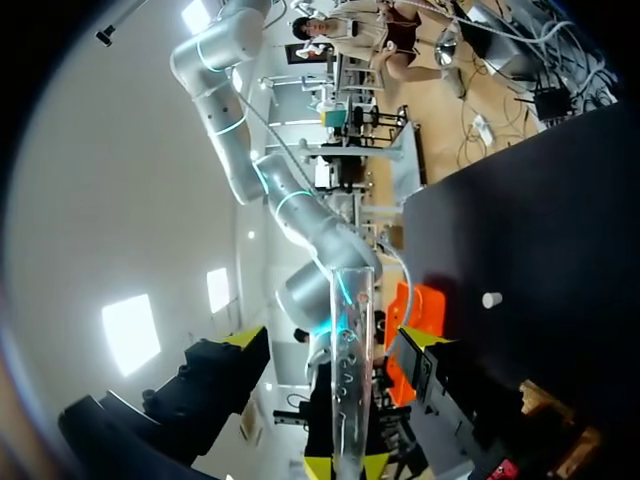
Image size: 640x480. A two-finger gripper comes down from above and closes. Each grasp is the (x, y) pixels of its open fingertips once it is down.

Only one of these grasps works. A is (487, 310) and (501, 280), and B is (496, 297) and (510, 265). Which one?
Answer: A

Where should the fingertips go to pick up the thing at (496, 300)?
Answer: [[494, 284], [497, 313]]

